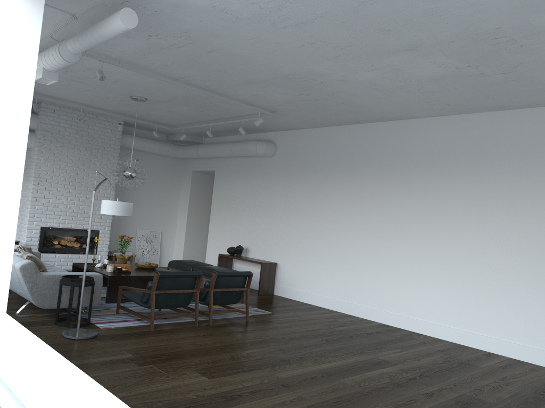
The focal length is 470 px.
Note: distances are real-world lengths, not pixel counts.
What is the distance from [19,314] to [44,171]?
4.20 m

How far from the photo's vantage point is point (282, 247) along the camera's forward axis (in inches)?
359

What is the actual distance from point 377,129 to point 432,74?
2562mm

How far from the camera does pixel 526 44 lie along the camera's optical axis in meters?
4.22

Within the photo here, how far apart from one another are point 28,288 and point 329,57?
4194 mm

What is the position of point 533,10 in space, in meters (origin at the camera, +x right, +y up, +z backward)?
(1.99, 1.48, -3.61)

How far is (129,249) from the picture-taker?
11.0 meters

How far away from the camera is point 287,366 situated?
15.3ft

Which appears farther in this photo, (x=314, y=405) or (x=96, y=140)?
(x=96, y=140)

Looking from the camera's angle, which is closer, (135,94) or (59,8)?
(59,8)

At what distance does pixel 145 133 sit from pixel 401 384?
858 cm

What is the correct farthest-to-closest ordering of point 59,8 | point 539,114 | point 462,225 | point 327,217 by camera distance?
point 327,217, point 462,225, point 539,114, point 59,8

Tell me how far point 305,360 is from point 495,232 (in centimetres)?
322

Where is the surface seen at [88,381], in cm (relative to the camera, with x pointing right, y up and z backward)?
(-85, -82, -217)

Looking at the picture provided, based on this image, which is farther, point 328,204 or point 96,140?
point 96,140

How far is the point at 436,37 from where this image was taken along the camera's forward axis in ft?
14.0

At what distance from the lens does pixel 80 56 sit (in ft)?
15.1

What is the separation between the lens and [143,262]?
25.9 ft

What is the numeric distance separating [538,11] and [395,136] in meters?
3.95

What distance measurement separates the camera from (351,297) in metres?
7.85

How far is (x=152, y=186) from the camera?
11.3 m

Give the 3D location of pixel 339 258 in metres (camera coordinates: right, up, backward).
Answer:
(1.15, -0.94, -8.09)

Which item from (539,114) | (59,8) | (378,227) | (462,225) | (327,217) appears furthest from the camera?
(327,217)
